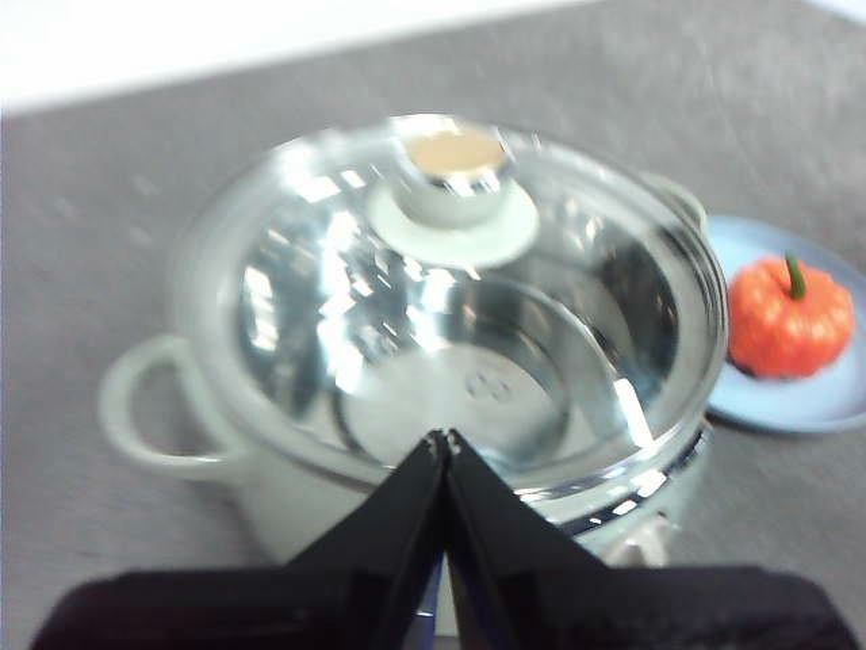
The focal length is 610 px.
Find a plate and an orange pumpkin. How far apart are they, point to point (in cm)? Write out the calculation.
Plate: at (826, 402), depth: about 40.0 cm
Orange pumpkin: at (792, 314), depth: about 38.4 cm
Offset across the image: about 6.5 cm
Depth offset = 40.0 - 38.4 = 1.6 cm
Straight-line distance = sqrt(offset across the image^2 + depth offset^2) = sqrt(6.5^2 + 1.6^2) = 6.7 cm
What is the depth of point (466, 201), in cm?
22.8
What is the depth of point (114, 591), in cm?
5.5
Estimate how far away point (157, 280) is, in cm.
47.6
